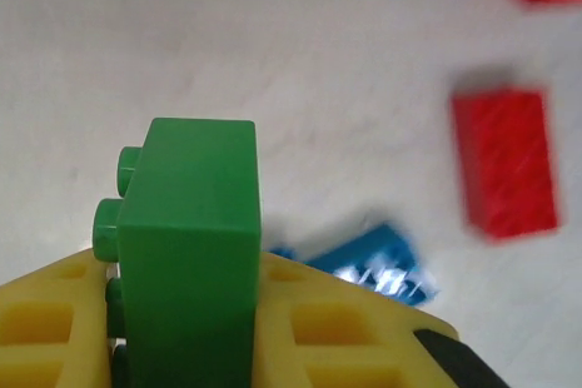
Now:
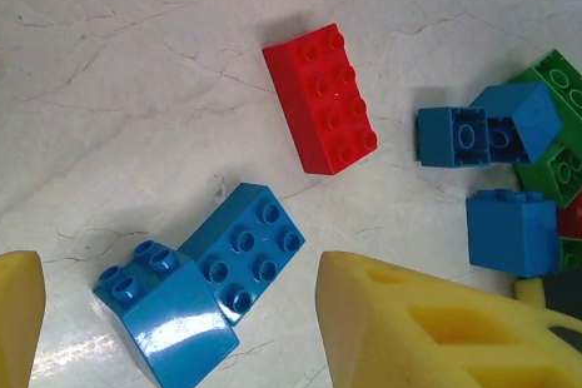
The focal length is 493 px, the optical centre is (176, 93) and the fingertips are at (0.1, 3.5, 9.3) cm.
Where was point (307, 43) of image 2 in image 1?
[498, 105]
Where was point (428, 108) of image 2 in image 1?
out of view
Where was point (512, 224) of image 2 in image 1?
out of view
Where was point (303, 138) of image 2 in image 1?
[469, 197]
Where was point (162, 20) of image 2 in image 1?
[342, 53]
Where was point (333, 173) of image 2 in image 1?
[492, 242]
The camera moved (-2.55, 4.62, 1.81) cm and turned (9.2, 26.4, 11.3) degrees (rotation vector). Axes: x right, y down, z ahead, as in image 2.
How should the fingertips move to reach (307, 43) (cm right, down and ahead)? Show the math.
In image 1: (498, 105)
Lens distortion: small
Corrected for the turn = (498, 105) rotated by (-9.2, -26.4, -11.3) degrees = (240, 144)
Parallax in y = 144 - 43 = 101 px
Pixels from centre = 144 - 93 = 51 px
Depth = (focal length * move down - pixels from centre * move ahead) / parallax = (493 * 4.62 - 51 * 1.81) / 101 = (2277.66 - 92.31) / 101 = 2185.35 / 101 = 21.6 cm
Right of the camera = (x - centre x) * depth / focal length = (307 - 176) * 21.6 / 493 = 5.7 cm
Down from the camera = (y - centre y) * depth / focal length = (43 - 93) * 21.6 / 493 = -2.2 cm
From the fingertips = (right, down, depth) - fingertips = (5.7, -2.2, 21.6) - (0.1, 3.5, 9.3) = (5.6, -5.7, 12.3) cm
Between the fingers? no
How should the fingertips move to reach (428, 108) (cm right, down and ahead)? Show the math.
In image 1: out of view, so can't triangulate
Depth by eye ~ 26.4 cm
Right of the camera = (x - centre x) * depth / focal length = (428 - 176) * 26.4 / 493 = 13.5 cm
Down from the camera = (y - centre y) * depth / focal length = (108 - 93) * 26.4 / 493 = 0.8 cm
From the fingertips = (right, down, depth) - fingertips = (13.5, 0.8, 26.4) - (0.1, 3.5, 9.3) = (13.4, -2.7, 17.1) cm
Between the fingers? no
